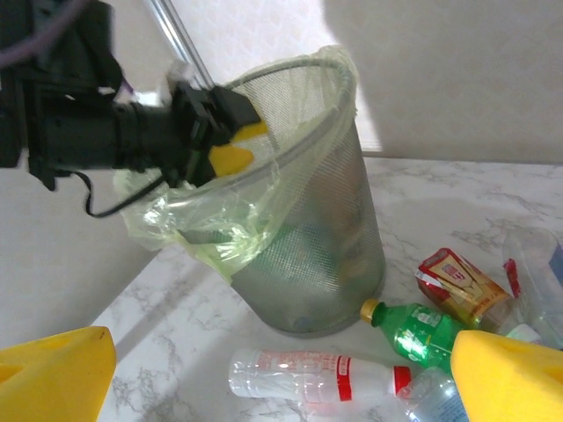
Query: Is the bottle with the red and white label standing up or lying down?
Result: Lying on its side
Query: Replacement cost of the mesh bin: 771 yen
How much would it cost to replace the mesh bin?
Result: Replacing the mesh bin would cost 771 yen.
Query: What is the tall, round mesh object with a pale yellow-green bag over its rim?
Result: A wastebasket
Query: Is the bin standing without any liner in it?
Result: No, a thin plastic bag lines it.
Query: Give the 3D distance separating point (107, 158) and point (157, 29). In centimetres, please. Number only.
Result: 63.0
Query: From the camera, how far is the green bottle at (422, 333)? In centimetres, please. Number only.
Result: 35.3
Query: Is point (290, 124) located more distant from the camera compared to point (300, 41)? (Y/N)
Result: N.
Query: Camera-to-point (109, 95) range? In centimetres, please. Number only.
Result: 26.5
